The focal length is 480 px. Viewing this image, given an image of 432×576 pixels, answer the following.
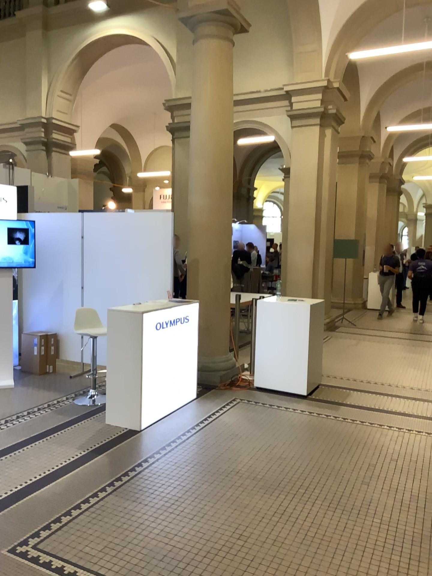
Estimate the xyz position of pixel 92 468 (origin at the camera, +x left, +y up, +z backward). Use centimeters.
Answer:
(87, -126, -333)

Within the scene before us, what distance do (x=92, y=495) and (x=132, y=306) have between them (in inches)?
66.1

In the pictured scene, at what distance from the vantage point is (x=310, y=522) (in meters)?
2.75

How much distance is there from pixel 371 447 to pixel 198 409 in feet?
5.25

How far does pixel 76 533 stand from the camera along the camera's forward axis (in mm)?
2568

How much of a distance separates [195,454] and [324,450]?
1.00 metres

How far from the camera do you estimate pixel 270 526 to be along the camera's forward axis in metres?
2.69

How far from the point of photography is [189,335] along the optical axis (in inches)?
189

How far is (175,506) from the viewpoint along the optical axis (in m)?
2.86

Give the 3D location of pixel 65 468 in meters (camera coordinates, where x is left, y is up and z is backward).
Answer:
(1.05, -1.26, -3.33)

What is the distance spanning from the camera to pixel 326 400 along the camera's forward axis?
15.8 ft

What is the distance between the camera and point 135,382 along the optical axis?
4.07 m

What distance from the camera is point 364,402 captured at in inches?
186

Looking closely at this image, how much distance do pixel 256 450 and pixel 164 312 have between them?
145 cm

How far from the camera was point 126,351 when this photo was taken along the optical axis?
13.4 feet

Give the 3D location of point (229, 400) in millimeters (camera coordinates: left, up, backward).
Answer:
(-126, -1148, -4816)
